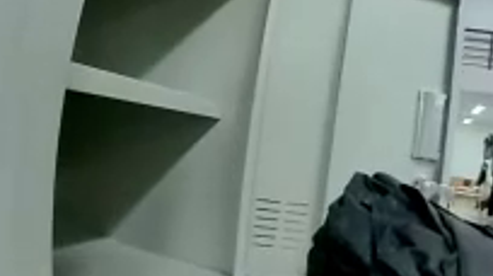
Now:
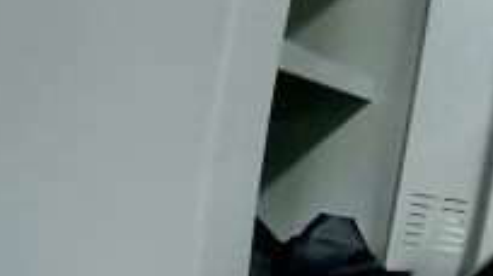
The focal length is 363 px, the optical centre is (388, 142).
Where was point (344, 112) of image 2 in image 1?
[199, 130]
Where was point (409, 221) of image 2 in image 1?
[258, 224]
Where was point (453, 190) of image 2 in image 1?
[295, 194]
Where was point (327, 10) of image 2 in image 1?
[185, 40]
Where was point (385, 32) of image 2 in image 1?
[232, 58]
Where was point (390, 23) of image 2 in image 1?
[236, 49]
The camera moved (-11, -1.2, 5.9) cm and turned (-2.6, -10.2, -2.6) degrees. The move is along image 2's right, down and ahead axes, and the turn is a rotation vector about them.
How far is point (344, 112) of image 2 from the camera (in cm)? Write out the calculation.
In image 1: (199, 130)
Lens distortion: too large to triangulate
Depth ~ 41.5 cm
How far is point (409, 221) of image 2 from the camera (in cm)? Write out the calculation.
In image 1: (258, 224)
Lens distortion: too large to triangulate
Depth ~ 39.1 cm
